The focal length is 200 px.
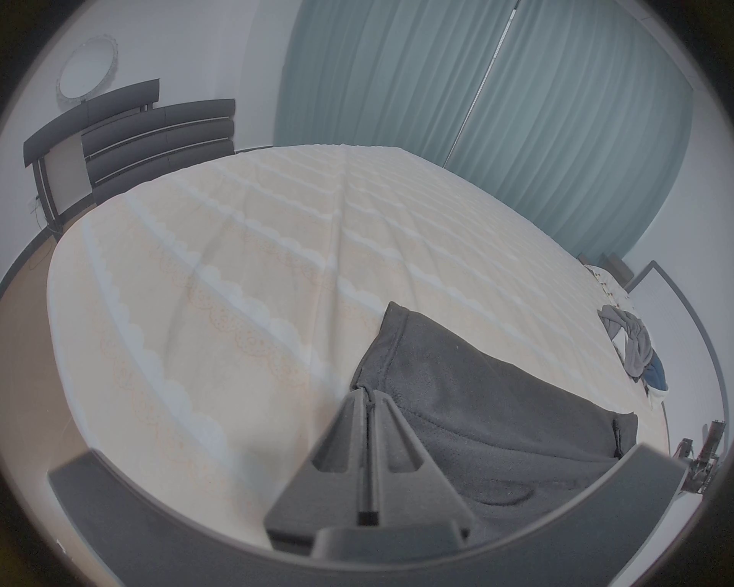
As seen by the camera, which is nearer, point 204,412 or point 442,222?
point 204,412

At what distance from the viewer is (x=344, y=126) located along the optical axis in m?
1.291

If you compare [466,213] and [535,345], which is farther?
[466,213]

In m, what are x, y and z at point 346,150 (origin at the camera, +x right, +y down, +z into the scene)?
(-0.063, -0.473, 0.566)

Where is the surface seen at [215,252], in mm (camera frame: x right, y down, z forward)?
(-139, -39, 155)

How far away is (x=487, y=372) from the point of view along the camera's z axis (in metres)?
0.138

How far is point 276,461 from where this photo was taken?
79 mm

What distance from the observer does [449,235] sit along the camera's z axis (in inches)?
12.34

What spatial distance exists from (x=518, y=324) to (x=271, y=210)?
0.349 m

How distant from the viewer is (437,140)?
1110 mm

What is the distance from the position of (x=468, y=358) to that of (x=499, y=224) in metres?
0.573

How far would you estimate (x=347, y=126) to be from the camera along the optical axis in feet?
4.212

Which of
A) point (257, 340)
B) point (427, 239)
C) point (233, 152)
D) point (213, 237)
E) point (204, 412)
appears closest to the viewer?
point (204, 412)

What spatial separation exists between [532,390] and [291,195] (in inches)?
14.80

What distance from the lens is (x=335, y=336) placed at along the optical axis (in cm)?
14.1

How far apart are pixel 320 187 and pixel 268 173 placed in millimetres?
102

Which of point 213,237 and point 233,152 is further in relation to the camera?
point 233,152

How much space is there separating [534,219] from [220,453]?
5.878 ft

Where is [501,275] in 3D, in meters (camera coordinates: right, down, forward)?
(0.225, -0.031, 0.287)

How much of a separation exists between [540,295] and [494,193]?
1259 millimetres

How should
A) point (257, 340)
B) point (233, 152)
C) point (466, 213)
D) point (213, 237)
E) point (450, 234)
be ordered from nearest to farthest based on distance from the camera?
point (257, 340) → point (213, 237) → point (450, 234) → point (466, 213) → point (233, 152)

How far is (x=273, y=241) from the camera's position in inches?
7.32

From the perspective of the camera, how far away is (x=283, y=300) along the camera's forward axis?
14.5 centimetres
